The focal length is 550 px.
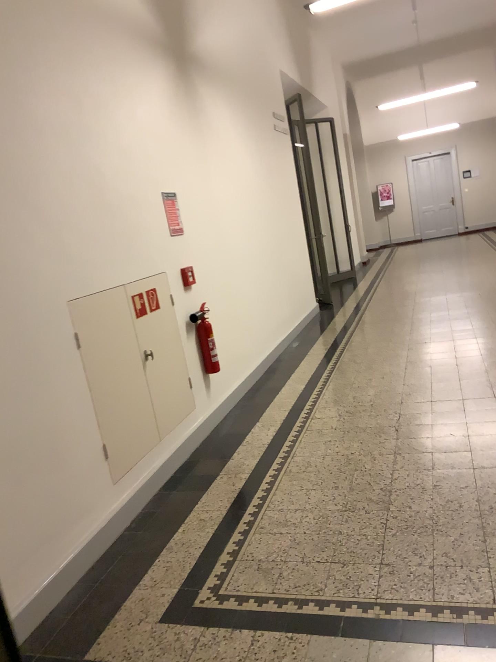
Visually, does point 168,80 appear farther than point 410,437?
Yes

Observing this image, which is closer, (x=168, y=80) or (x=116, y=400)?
(x=116, y=400)

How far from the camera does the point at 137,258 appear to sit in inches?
135

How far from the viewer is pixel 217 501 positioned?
2967 mm

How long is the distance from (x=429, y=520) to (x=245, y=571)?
836mm

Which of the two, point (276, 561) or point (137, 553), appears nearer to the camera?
point (276, 561)

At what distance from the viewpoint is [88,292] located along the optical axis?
9.43 ft

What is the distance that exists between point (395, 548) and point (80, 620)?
1.30 metres

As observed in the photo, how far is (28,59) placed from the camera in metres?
2.63

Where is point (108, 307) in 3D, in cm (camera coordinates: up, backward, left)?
(9, -304, 77)

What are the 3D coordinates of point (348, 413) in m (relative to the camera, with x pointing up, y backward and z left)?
(-0.63, -3.83, -0.71)

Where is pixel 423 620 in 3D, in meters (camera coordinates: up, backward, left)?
(-1.01, -1.88, -0.60)

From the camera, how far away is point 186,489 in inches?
125

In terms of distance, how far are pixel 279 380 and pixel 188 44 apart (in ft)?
9.78

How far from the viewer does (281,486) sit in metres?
3.00

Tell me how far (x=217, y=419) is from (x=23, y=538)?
6.82 ft

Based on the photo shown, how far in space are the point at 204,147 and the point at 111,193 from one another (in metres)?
1.71

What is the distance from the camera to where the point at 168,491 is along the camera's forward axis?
3174 mm

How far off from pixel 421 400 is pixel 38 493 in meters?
2.56

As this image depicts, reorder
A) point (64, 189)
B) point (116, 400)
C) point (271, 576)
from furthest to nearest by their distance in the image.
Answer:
point (116, 400) → point (64, 189) → point (271, 576)

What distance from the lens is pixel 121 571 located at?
8.10 feet

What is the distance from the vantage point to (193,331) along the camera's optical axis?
4.04 meters

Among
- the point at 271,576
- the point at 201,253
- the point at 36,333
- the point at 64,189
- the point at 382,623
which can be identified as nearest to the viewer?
the point at 382,623
